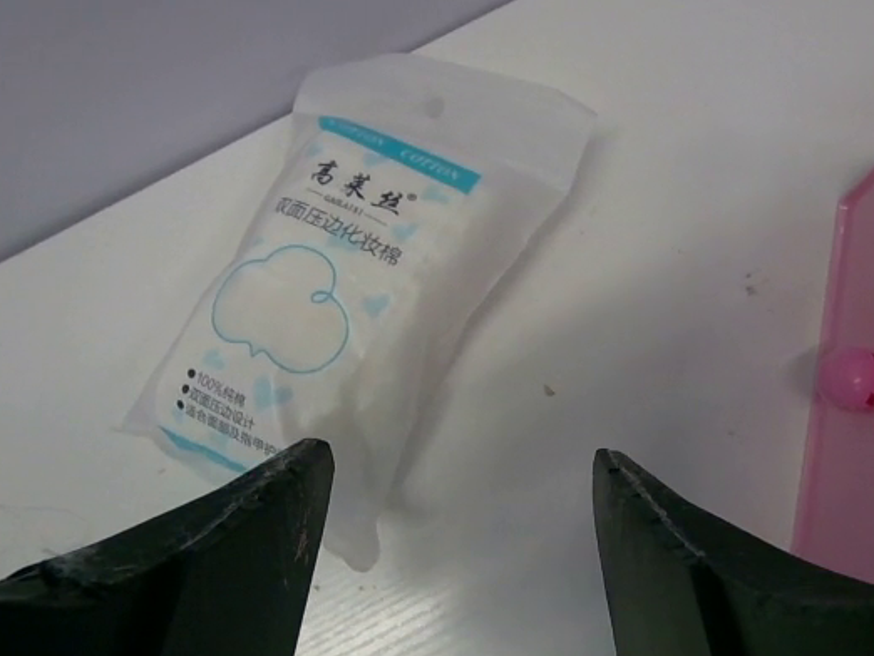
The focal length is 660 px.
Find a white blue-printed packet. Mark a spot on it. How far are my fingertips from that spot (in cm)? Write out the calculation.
Where the fingertips would meet: at (457, 462), depth ~ 14.9 cm
White blue-printed packet: at (426, 169), depth ~ 21.6 cm
Forward = object depth - fingertip depth = 21.6 - 14.9 = 6.7 cm
Right of the fingertips ~ -1.3 cm
Down from the fingertips ~ -8.9 cm
Straight-line distance = sqrt(forward**2 + right**2 + down**2) = sqrt(6.7**2 + (-1.3)**2 + (-8.9)**2) = 11.2 cm
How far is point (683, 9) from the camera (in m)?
0.255
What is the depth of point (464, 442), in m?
0.237
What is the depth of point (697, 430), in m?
0.231
